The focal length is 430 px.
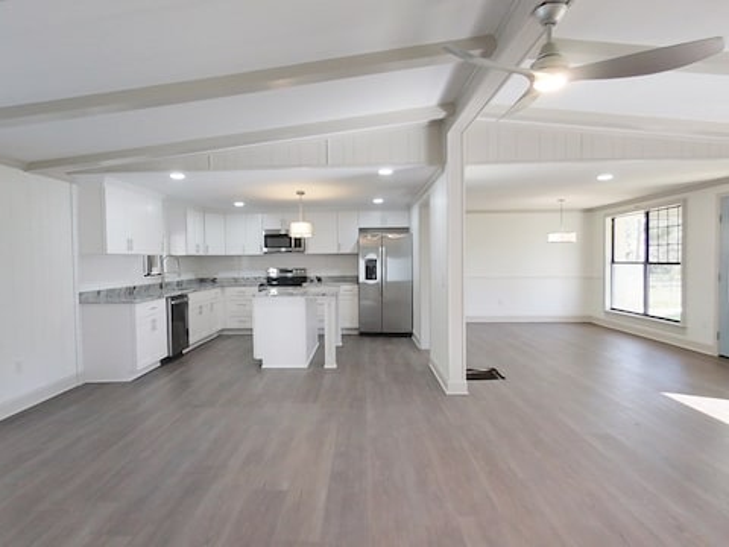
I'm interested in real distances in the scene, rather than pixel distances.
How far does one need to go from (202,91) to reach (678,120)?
4.31 metres

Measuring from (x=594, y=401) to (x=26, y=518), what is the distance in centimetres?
446

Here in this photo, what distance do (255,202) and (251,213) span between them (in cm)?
110

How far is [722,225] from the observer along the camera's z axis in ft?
19.9

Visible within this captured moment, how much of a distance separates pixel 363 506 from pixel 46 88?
3152 millimetres

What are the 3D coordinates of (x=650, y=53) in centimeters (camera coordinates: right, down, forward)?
(121, -93, 192)

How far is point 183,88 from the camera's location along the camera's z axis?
2807mm

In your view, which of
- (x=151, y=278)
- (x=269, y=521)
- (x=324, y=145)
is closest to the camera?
(x=269, y=521)

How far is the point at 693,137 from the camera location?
4.50 meters

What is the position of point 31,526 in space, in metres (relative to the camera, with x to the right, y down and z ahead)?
(-1.77, 1.34, 2.19)

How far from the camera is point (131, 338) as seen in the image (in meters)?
4.86

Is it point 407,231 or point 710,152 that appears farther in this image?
point 407,231

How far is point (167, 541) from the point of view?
209 centimetres

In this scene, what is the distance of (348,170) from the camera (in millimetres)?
4735

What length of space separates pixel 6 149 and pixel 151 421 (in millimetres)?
2698

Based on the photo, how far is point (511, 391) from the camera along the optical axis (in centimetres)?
452

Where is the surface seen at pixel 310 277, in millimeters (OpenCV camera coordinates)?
(-1074, 74, 8412)

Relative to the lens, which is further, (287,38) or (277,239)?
(277,239)

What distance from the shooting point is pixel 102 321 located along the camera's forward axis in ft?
15.9

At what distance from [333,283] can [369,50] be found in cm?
546

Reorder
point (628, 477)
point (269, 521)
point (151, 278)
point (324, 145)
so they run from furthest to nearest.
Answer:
point (151, 278) > point (324, 145) > point (628, 477) > point (269, 521)

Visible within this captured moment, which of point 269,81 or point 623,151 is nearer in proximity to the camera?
point 269,81

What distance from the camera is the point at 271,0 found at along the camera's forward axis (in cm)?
202
